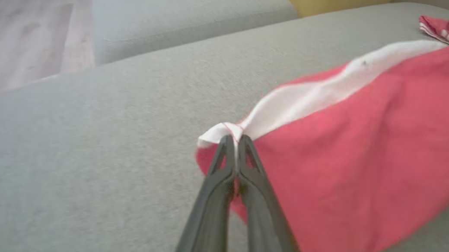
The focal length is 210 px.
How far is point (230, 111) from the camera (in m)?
0.22
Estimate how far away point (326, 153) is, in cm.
12.3
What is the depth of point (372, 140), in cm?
13.1
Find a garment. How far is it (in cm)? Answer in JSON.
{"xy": [380, 133], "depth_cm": 13.8}
